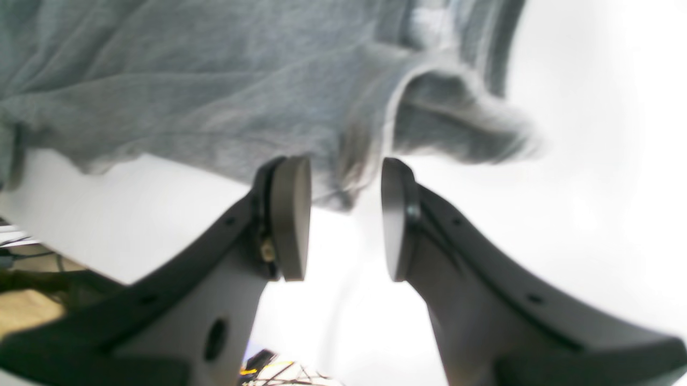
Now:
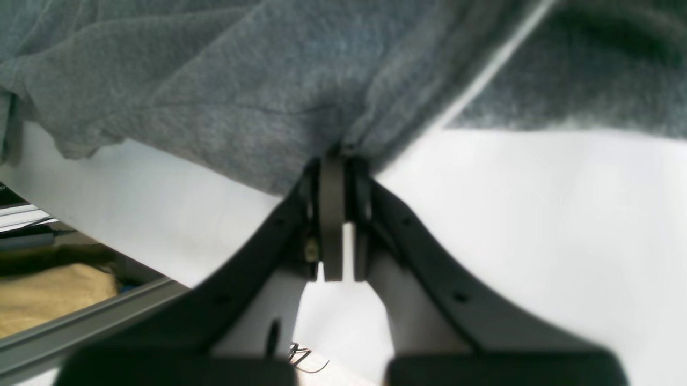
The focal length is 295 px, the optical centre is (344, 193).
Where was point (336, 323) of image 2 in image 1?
[287, 332]
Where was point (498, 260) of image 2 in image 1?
[389, 286]
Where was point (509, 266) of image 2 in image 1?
[395, 289]
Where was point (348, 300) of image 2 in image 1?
[296, 315]
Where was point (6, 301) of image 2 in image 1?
out of view
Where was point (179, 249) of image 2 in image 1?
hidden
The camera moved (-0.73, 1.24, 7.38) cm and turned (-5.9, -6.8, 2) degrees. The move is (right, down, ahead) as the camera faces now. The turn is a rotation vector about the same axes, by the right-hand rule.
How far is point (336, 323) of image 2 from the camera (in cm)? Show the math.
Match in image 1: (287, 332)
Lens distortion: small
Without the rotation = (287, 332) rotated by (5.9, 6.8, -2) degrees = (328, 296)
Disparity in y = 296 - 323 = -27 px
Pixels from centre = 296 - 193 = 103 px
Depth = (focal length * move down - pixels from centre * move ahead) / disparity = (295 * 1.24 - 103 * 7.38) / (-27) = (365.8 - 760.14) / (-27) = -394.34 / (-27) = 14.6 cm
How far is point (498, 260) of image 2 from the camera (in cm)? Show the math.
Match in image 1: (389, 286)
Lens distortion: small
Without the rotation = (389, 286) rotated by (5.9, 6.8, -2) degrees = (427, 253)
Disparity in x = 427 - 498 = -71 px
Pixels from centre = 427 - 344 = 83 px
Depth = (focal length * move right - pixels from centre * move ahead) / disparity = (295 * (-0.73) - 83 * 7.38) / (-71) = (-215.35 - 612.54) / (-71) = -827.89 / (-71) = 11.7 cm
